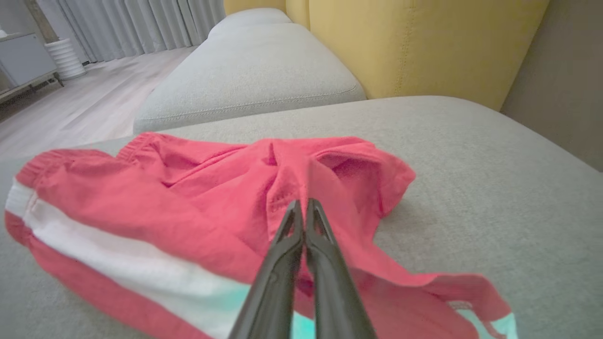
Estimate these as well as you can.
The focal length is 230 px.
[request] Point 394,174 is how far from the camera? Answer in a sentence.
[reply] Relative to the camera, point 394,174 sits at a depth of 0.162 metres.
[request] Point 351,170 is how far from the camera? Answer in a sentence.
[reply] Relative to the camera, point 351,170 sits at a depth of 0.164 metres.
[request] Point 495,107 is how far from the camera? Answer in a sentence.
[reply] Relative to the camera, point 495,107 sits at a depth of 0.533 metres.
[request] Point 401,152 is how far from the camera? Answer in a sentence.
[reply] Relative to the camera, point 401,152 sits at a depth of 0.246 metres.
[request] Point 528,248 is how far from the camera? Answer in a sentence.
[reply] Relative to the camera, point 528,248 sits at a depth of 0.158 metres.
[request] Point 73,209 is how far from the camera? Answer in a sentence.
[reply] Relative to the camera, point 73,209 sits at a depth of 0.127 metres.
